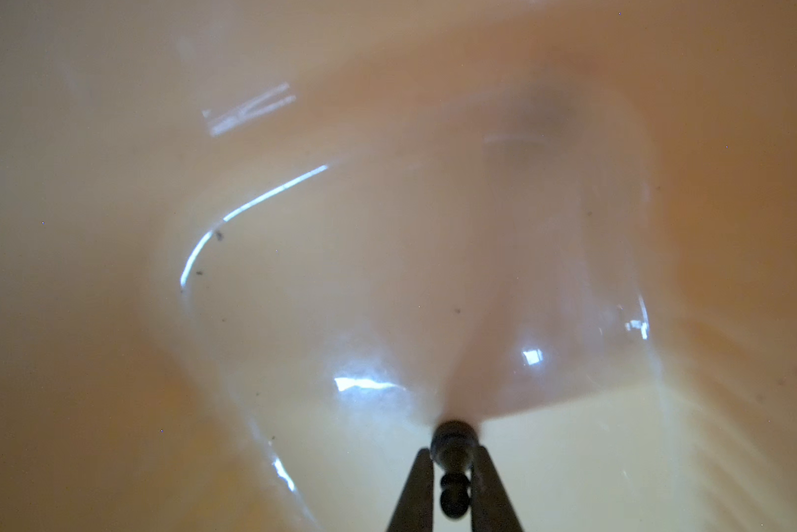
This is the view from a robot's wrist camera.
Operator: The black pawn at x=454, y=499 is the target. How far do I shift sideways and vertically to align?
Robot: Roughly 0.003 m to the right and 0.005 m down.
